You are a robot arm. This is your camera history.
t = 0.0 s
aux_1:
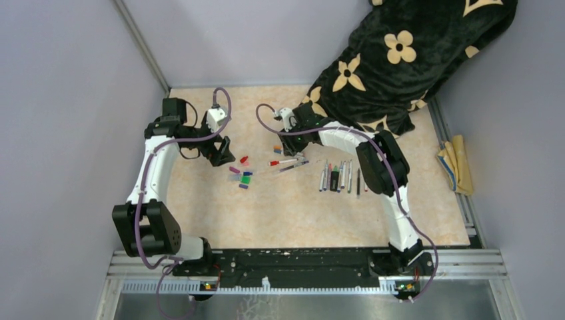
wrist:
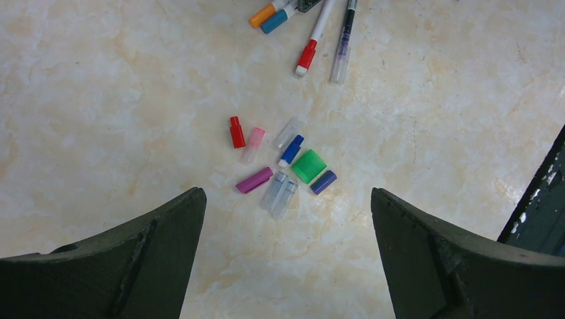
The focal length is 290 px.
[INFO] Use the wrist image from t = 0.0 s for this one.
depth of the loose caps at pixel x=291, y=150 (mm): 311
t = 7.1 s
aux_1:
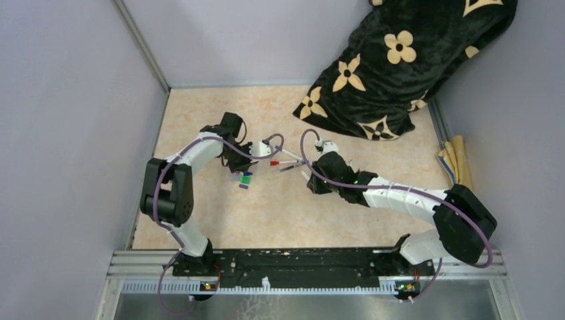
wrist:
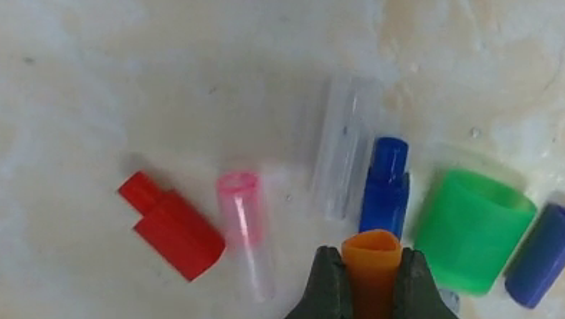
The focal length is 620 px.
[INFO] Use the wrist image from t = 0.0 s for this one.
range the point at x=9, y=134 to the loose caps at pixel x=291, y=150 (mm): 299
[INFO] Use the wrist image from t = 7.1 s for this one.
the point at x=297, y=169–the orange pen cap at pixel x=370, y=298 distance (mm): 66
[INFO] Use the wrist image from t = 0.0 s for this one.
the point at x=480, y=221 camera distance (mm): 340
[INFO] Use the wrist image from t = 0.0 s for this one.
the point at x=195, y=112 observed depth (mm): 316
